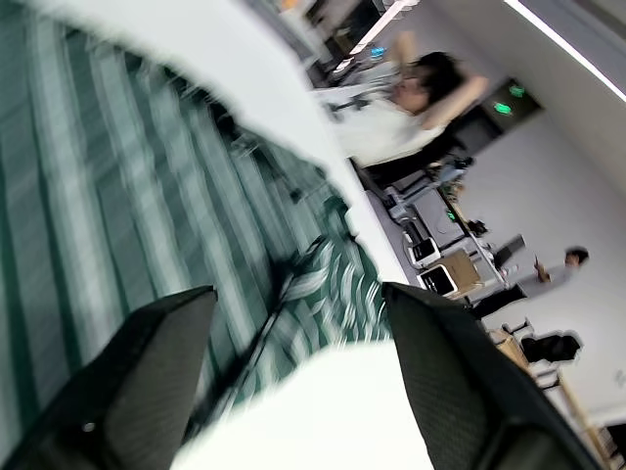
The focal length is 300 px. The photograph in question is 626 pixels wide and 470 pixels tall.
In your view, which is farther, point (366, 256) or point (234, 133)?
point (366, 256)

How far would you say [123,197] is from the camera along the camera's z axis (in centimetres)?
18.1

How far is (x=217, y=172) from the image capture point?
27.6 centimetres

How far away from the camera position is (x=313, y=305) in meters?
0.254

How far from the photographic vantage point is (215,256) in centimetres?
21.5

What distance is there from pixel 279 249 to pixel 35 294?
18.5 centimetres

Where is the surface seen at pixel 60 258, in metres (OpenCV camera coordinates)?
(-0.115, 0.001, 0.136)

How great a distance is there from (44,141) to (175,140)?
0.333ft

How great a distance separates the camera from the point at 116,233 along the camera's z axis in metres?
0.165

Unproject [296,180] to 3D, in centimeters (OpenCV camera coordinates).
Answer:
(-1.9, -10.6, 41.5)

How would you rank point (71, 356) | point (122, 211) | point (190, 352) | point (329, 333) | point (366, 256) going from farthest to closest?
point (366, 256) > point (329, 333) > point (122, 211) > point (71, 356) > point (190, 352)

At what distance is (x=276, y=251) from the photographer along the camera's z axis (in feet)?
0.914

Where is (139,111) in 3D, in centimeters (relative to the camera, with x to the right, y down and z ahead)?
(-13.4, -11.3, 23.2)

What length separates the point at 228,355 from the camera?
17.7 centimetres

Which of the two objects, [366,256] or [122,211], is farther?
[366,256]

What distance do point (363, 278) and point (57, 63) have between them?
1.191 feet

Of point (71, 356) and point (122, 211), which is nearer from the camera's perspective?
point (71, 356)

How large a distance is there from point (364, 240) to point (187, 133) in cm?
31.2

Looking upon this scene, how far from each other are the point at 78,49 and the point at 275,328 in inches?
9.90

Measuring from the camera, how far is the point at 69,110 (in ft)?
0.602

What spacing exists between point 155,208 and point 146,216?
0.039ft

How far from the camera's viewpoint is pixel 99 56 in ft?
0.752

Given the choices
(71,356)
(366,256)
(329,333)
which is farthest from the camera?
(366,256)
